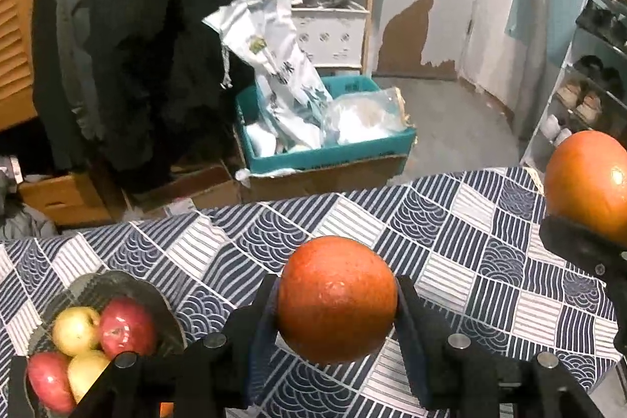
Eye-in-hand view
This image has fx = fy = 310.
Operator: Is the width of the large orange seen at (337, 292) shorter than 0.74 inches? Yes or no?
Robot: no
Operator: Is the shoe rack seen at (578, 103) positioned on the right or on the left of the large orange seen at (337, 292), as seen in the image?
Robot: right
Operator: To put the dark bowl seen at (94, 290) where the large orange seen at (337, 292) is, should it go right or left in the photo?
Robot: right
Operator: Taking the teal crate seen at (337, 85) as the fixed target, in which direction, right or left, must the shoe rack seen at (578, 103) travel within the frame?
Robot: left
